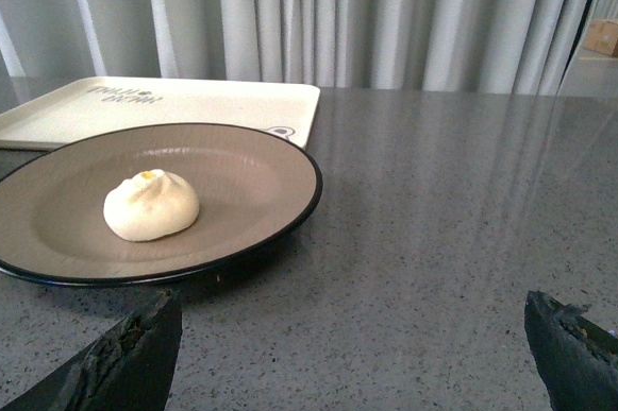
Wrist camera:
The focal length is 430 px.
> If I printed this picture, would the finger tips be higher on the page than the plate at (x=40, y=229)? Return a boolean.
False
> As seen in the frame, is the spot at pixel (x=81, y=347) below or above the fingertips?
Below
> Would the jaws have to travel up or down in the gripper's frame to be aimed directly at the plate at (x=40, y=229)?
Down
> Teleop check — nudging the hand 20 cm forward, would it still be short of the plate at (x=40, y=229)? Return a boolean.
False
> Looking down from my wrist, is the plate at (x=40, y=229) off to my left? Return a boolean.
True
